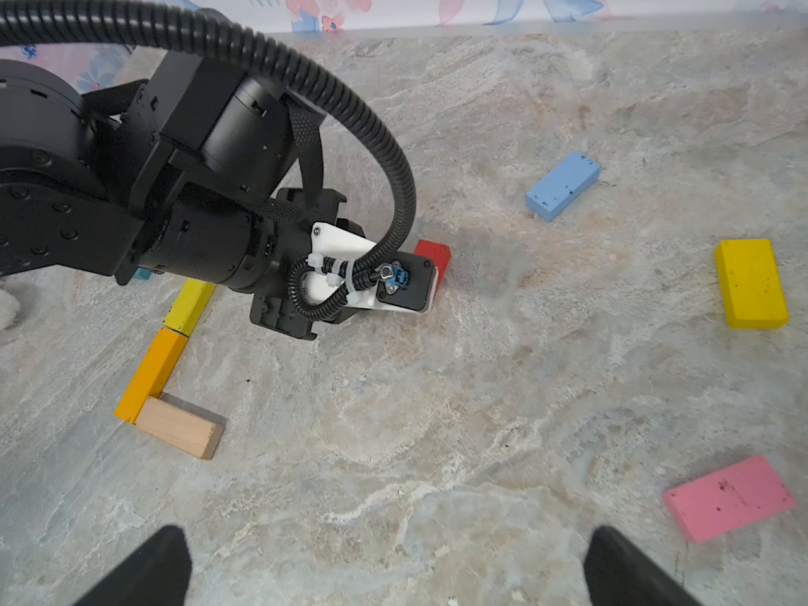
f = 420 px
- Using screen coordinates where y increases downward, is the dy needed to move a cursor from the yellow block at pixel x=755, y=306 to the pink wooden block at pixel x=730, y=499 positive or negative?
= positive
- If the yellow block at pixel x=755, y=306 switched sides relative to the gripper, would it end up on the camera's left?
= yes
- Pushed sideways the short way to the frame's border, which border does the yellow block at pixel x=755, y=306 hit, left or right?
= right
